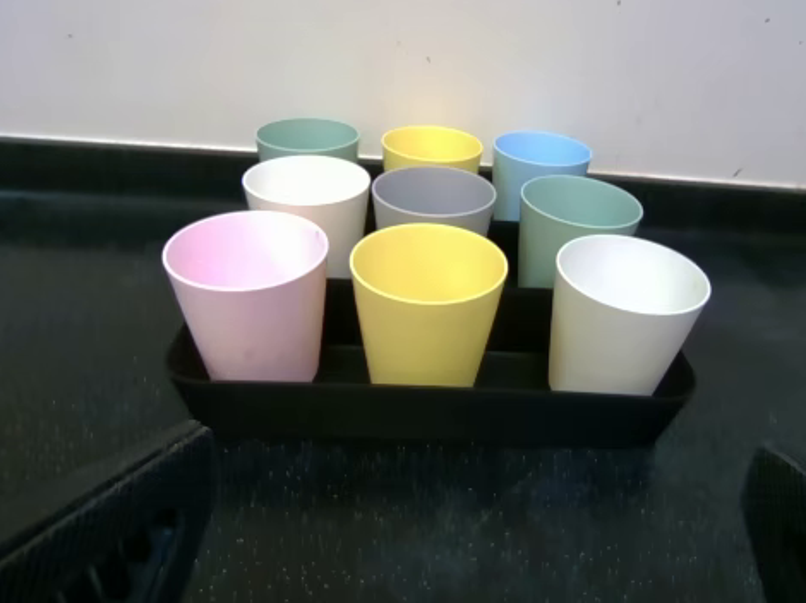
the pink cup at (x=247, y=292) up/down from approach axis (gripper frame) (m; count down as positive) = 0.030
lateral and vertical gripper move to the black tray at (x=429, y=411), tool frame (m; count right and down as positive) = [-0.020, 0.095]
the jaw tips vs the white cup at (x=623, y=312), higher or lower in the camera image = lower
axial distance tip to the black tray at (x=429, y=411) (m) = 0.143
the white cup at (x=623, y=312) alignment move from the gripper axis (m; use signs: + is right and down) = [0.066, 0.041]
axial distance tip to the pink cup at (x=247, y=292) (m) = 0.136
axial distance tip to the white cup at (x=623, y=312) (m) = 0.148
